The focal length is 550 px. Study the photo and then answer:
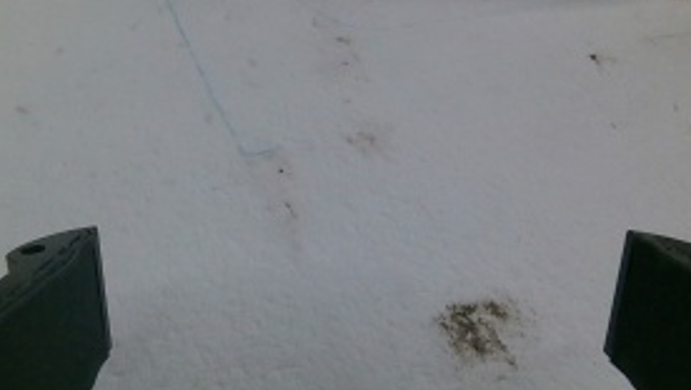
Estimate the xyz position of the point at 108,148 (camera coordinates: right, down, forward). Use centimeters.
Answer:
(-7.5, -1.5, 16.7)

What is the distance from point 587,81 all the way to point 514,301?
123 millimetres

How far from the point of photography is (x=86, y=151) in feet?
0.54

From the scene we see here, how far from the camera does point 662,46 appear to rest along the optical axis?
27.2 cm

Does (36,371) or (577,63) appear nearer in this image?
(36,371)

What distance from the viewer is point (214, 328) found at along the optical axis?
5.44 inches

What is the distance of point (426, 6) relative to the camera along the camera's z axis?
25.4 centimetres

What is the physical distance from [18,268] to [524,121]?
187 mm

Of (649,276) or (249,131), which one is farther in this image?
(249,131)

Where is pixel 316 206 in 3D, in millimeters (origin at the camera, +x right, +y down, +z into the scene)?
(-9, 4, 170)

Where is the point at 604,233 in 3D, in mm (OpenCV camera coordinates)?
(86, 13, 188)

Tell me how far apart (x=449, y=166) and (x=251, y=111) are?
71 millimetres

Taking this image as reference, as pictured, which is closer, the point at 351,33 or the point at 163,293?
the point at 163,293

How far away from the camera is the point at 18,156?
0.16 metres

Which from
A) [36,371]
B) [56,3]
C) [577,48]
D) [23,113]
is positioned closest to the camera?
[36,371]

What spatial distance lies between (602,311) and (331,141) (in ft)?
0.33

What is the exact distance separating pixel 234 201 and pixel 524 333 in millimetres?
93

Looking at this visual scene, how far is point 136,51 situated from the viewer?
0.20 metres

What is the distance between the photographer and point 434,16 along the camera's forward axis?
0.819ft

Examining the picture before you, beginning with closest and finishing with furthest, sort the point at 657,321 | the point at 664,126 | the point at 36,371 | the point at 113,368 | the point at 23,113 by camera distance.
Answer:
the point at 36,371 < the point at 657,321 < the point at 113,368 < the point at 23,113 < the point at 664,126

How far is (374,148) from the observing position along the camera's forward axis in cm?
19.1

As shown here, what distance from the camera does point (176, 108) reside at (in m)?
0.18

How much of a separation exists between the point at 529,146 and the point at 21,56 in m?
0.19
